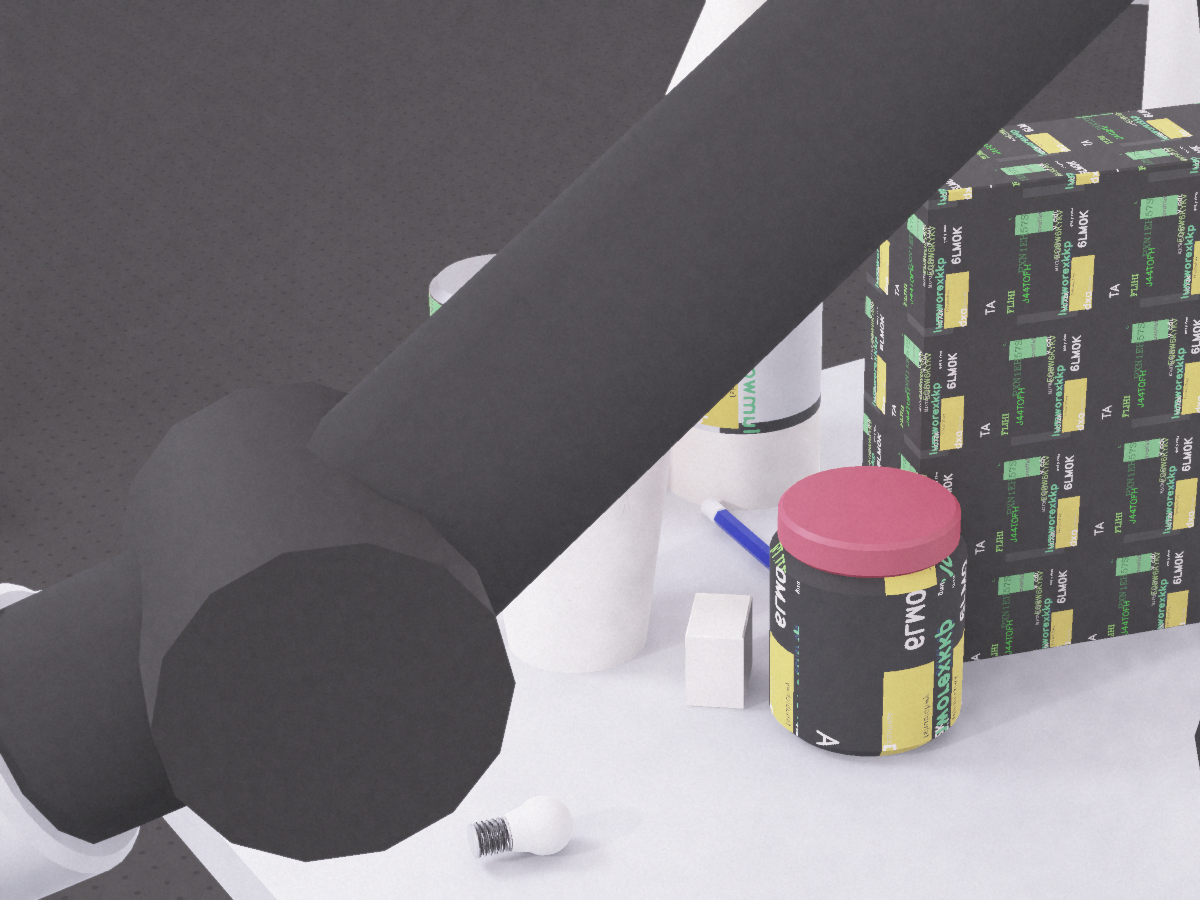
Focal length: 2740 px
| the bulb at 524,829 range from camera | 40.6 in. |
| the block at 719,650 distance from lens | 44.3 in. |
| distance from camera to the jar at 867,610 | 42.0 in. |
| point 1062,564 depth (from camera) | 45.7 in. |
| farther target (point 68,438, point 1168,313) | Point 68,438. |
